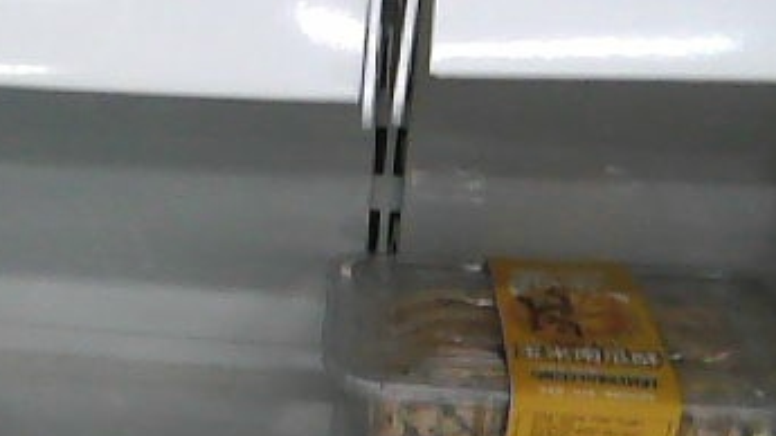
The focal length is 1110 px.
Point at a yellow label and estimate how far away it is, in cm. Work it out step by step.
Location: (592, 423)
Edges: (510, 398), (681, 396)
Apparent span = √((681 - 510)² + (398 - 396)²) = 171 px
Actual span ≈ 7.3 cm
Depth = focal length · actual span / apparent span = 1110 · 7.3 / 171 = 47.4 cm
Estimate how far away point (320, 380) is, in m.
0.691
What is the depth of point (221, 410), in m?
0.658
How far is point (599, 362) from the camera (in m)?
0.512
